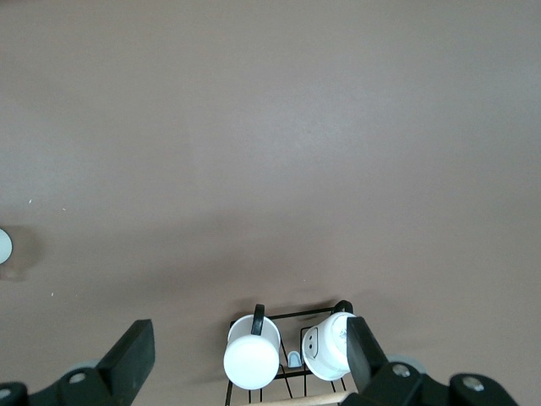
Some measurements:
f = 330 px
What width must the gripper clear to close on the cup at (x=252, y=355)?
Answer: About 8.5 cm.
